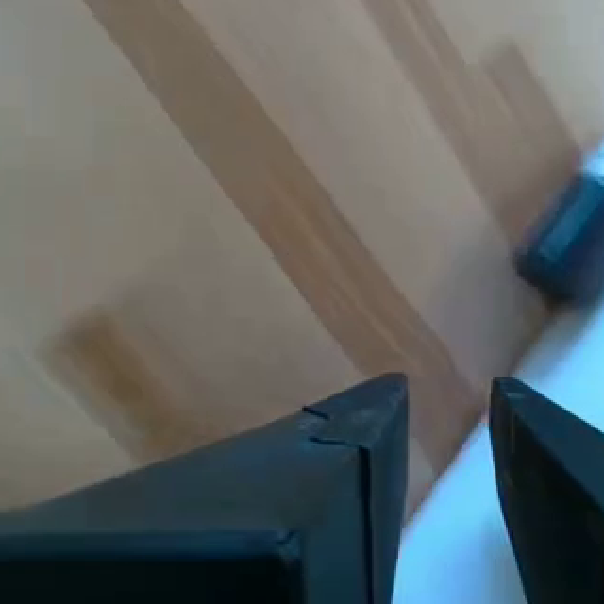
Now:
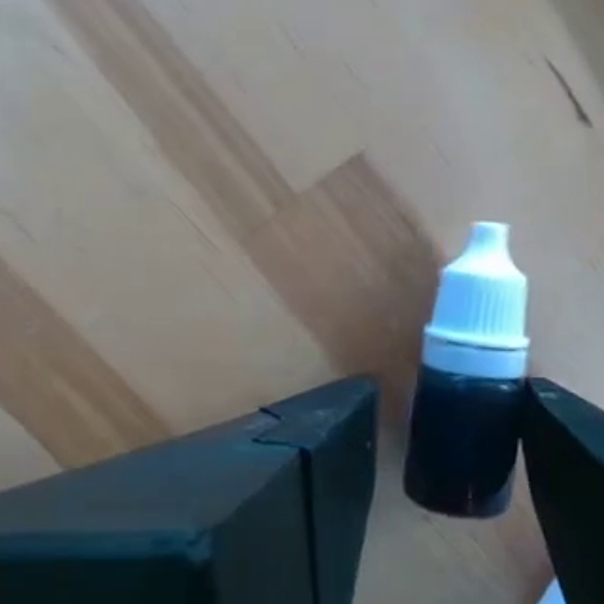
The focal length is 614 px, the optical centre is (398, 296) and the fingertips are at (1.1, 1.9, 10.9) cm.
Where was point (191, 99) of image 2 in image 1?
out of view
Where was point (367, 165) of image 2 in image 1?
[520, 58]
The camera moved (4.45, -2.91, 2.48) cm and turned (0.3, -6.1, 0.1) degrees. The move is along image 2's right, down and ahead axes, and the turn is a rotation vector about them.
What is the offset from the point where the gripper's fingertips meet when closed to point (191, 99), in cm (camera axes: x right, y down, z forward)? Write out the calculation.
Same point in image 1: out of view, so can't triangulate
Estimated depth ≈ 9.3 cm
Right of the camera = (x − centre x) × depth ÷ focal length = (191 − 398) × 9.3 ÷ 614 = -3.1 cm
Down from the camera = (y − centre y) × depth ÷ focal length = (99 − 296) × 9.3 ÷ 614 = -3.0 cm
Offset = (right, down, depth) − fingertips = (-3.1, -3.0, 9.3) − (1.1, 1.9, 10.9) = (-4.2, -4.9, -1.6) cm
If I closed now, would that point be between the fingertips? no
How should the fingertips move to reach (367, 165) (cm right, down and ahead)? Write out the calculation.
Same point in image 1: (520, 58)
Lens distortion: small
Corrected for the turn = (520, 58) rotated by (-0.3, 6.1, -0.1) degrees = (589, 55)
Parallax in x = 589 − 367 = 222 px
Pixels from centre = 589 − 398 = 191 px
Depth = (focal length × move right − pixels from centre × move ahead) ÷ parallax = (614 × 4.45 − 191 × 2.48) ÷ 222 = (2732.3 − 473.68) ÷ 222 = 2258.62 ÷ 222 = 10.2 cm
Right of the camera = (x − centre x) × depth ÷ focal length = (367 − 398) × 10.2 ÷ 614 = -0.5 cm
Down from the camera = (y − centre y) × depth ÷ focal length = (165 − 296) × 10.2 ÷ 614 = -2.2 cm
Offset = (right, down, depth) − fingertips = (-0.5, -2.2, 10.2) − (1.1, 1.9, 10.9) = (-1.6, -4.1, -0.7) cm
If I closed now, would that point be between the fingertips? no
